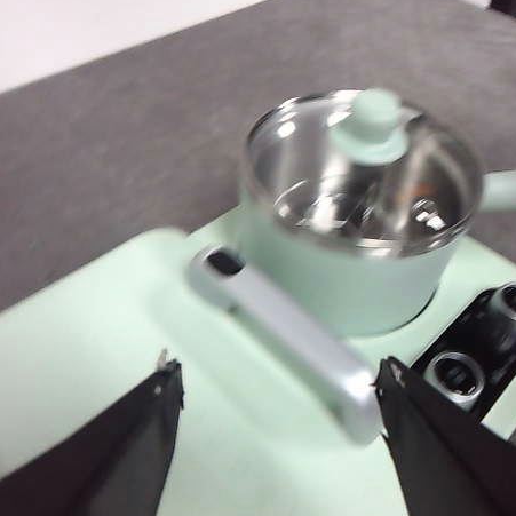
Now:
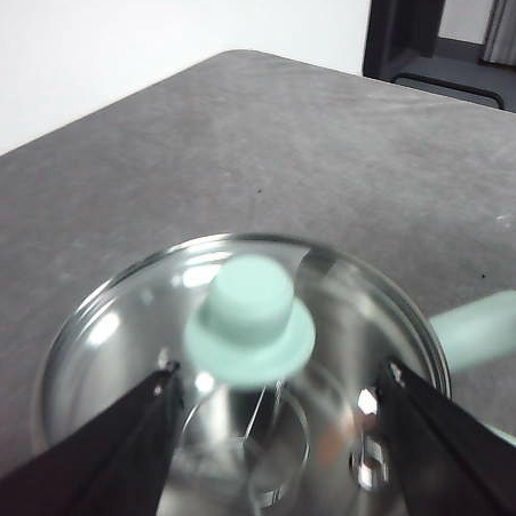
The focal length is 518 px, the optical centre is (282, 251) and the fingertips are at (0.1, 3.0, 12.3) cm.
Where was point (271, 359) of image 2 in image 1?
[379, 152]
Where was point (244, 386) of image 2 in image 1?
[361, 162]
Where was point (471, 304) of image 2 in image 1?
out of view
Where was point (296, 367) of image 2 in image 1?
[390, 161]
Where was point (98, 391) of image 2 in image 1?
[277, 165]
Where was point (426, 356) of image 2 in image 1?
[473, 184]
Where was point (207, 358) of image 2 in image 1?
[345, 146]
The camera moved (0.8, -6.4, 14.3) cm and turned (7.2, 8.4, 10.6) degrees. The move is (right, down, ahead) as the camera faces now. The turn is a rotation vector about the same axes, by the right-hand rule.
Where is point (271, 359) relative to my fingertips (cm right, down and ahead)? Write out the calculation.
Same point in image 1: (379, 152)
Lens distortion: small
Without the rotation = (379, 152) rotated by (-7.2, -8.4, -10.6) degrees = (288, 210)
Parallax in y = 210 - 359 = -149 px
Pixels from centre = 210 - 251 = -41 px
Depth = (focal length × move down - pixels from centre × move ahead) / parallax = (518 × (-6.4) - (-41) × 14.3) / (-149) = (-3315.2 - (-586.3)) / (-149) = -2728.9 / (-149) = 18.3 cm
Right of the camera = (x - centre x) × depth / focal length = (271 - 282) × 18.3 / 518 = -0.4 cm
Down from the camera = (y - centre y) × depth / focal length = (359 - 251) × 18.3 / 518 = 3.8 cm
From the fingertips = (right, down, depth) - fingertips = (-0.4, 3.8, 18.3) - (0.1, 3.0, 12.3) = (-0.5, 0.8, 6.0) cm
Between the fingers? no
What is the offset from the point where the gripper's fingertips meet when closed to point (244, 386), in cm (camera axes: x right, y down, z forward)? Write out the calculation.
Same point in image 1: (361, 162)
Lens distortion: small
Without the rotation = (361, 162) rotated by (-7.2, -8.4, -10.6) degrees = (273, 222)
Parallax in y = 222 - 386 = -164 px
Pixels from centre = 222 - 251 = -29 px
Depth = (focal length × move down - pixels from centre × move ahead) / parallax = (518 × (-6.4) - (-29) × 14.3) / (-164) = (-3315.2 - (-414.7)) / (-164) = -2900.5 / (-164) = 17.7 cm
Right of the camera = (x - centre x) × depth / focal length = (244 - 282) × 17.7 / 518 = -1.3 cm
Down from the camera = (y - centre y) × depth / focal length = (386 - 251) × 17.7 / 518 = 4.6 cm
From the fingertips = (right, down, depth) - fingertips = (-1.3, 4.6, 17.7) - (0.1, 3.0, 12.3) = (-1.4, 1.6, 5.4) cm
Between the fingers? no
